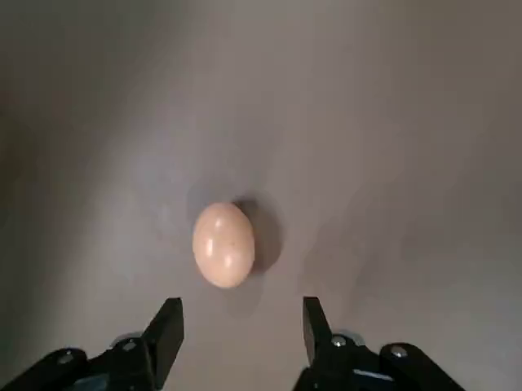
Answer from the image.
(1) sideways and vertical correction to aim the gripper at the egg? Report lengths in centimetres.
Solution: 1.7 centimeters left; 2.5 centimeters up.
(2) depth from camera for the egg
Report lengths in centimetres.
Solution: Around 20.8 centimeters.
